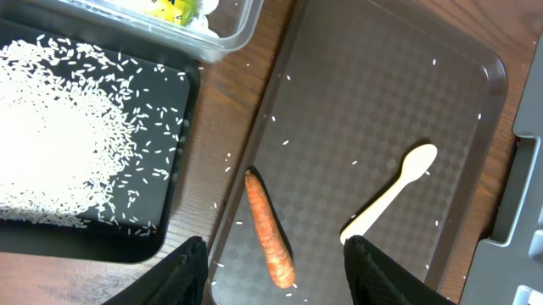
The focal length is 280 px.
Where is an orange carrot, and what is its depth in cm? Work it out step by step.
Location: (280, 263)
Endpoints: (248, 170), (288, 287)
Span in pixels = √((288 − 248)² + (287 − 170)²) = 124 px
Real span ≈ 12.9 cm
Distance = focal length × real span ÷ span in pixels = 280 × 12.9 ÷ 124 = 29.1 cm
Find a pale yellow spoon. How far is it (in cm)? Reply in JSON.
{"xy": [417, 162], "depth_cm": 34.0}
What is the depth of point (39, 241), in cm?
22.9
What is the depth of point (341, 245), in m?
0.327
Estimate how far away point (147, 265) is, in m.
0.276
